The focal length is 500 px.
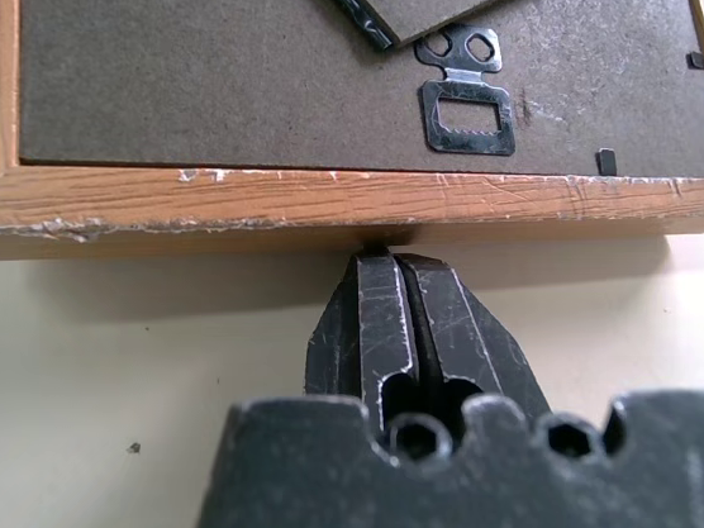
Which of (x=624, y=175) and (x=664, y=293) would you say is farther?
(x=664, y=293)

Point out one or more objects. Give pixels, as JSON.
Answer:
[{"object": "small metal hanger", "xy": [467, 100]}]

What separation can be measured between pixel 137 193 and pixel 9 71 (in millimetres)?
25

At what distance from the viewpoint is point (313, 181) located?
0.277 feet

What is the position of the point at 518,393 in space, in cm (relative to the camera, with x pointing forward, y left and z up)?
(6.0, -2.0, -1.6)

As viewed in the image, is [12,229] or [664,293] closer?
[12,229]

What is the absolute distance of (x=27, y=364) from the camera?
89 millimetres

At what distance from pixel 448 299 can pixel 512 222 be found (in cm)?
3.2

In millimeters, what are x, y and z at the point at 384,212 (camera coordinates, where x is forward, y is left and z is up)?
(88, -6, 9)

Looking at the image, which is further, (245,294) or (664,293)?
(664,293)

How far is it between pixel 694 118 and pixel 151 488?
16.0cm

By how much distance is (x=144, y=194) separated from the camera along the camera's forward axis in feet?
0.241

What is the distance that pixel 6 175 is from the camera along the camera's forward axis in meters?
0.068

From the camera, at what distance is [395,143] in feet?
0.309

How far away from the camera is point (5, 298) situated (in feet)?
0.301

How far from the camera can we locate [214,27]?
0.086m

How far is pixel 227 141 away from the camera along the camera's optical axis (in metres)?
0.081
